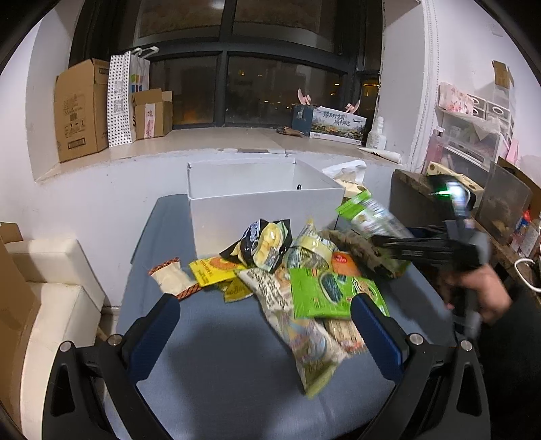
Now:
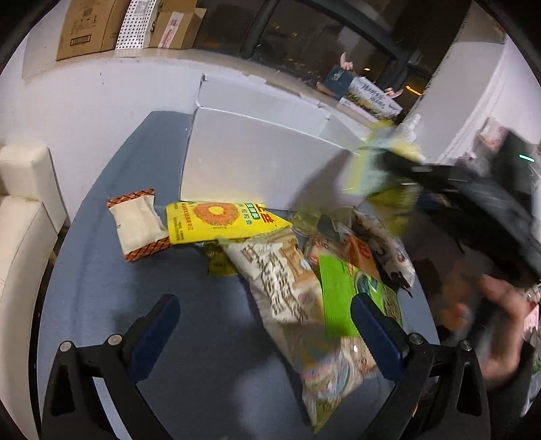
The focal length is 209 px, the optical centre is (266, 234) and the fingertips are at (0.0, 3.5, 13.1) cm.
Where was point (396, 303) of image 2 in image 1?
[373, 289]
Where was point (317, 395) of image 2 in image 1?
[302, 360]
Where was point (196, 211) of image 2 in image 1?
[211, 263]
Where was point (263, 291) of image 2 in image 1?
[261, 295]
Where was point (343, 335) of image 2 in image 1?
[311, 314]
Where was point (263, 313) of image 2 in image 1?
[264, 308]
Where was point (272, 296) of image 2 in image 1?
[266, 296]
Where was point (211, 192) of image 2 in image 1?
[218, 246]
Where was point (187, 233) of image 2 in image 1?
[210, 278]
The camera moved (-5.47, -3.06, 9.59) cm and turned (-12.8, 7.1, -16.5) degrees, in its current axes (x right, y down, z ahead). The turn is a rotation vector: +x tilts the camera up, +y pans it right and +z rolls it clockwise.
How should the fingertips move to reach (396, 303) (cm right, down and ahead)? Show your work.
In image 1: (373, 289)
Lens distortion: too large to triangulate
Depth by eye ≈ 20.5 cm
Right of the camera ≈ 15.7 cm
Down from the camera ≈ 8.3 cm
Offset = (right, down, depth) - fingertips = (15.7, 8.3, 20.5) - (0.0, 3.5, 13.1) = (15.7, 4.8, 7.4) cm
Between the fingers? no
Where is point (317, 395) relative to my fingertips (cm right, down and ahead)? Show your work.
In image 1: (302, 360)
Lens distortion: too large to triangulate
Depth by eye ≈ 11.4 cm
Right of the camera ≈ 3.7 cm
Down from the camera ≈ 11.6 cm
Offset = (right, down, depth) - fingertips = (3.7, 11.6, 11.4) - (0.0, 3.5, 13.1) = (3.7, 8.1, -1.7) cm
Between the fingers? no
